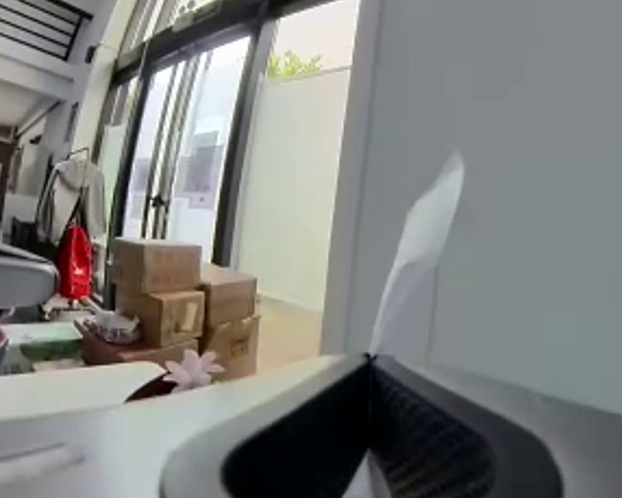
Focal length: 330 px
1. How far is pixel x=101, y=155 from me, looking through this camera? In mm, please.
3453 millimeters.
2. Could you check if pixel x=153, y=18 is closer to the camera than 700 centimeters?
Yes.
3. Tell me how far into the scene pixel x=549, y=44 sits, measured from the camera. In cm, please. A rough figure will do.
69 centimeters.
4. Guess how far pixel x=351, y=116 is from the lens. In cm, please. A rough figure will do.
110 centimeters.
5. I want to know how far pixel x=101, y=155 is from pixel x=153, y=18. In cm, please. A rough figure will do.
167 centimeters.
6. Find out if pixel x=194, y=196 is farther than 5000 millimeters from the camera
No.
